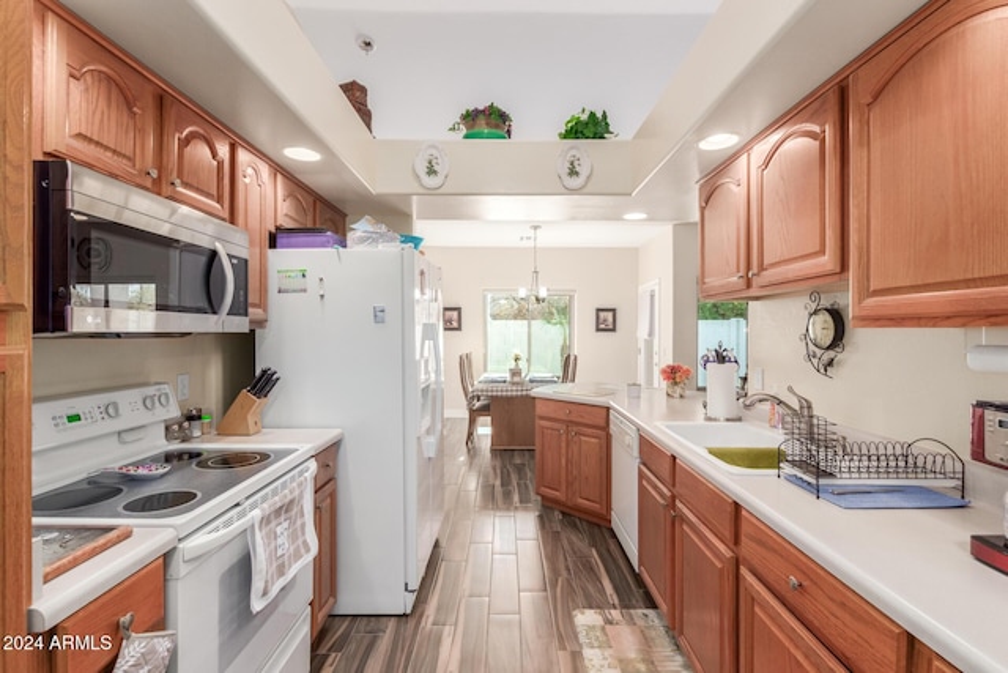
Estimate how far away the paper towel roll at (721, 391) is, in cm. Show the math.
Opposite edges: (721, 363), (723, 421)
Physical size ≈ 30.1 cm
Size in the image = √((723 − 721)² + (421 − 363)²) = 58 px
Focal length ≈ 500 px
Distance = focal length × physical size / size in the image = 500 × 30.1 / 58 = 259.5 cm
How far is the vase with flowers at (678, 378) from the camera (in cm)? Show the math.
Opposite edges: (675, 363), (675, 398)
Physical size ≈ 24.3 cm
Size in the image = 398 − 363 = 35 px
Distance = focal length × physical size / size in the image = 500 × 24.3 / 35 = 347.1 cm
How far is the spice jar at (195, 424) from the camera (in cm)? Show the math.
Opposite edges: (194, 407), (194, 438)
Physical size ≈ 13.8 cm
Size in the image = 438 − 407 = 31 px
Distance = focal length × physical size / size in the image = 500 × 13.8 / 31 = 222.6 cm
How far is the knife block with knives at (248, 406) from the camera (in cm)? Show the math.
Opposite edges: (273, 368), (232, 436)
Physical size ≈ 36.3 cm
Size in the image = √((273 − 232)² + (436 − 368)²) = 79 px
Distance = focal length × physical size / size in the image = 500 × 36.3 / 79 = 229.7 cm
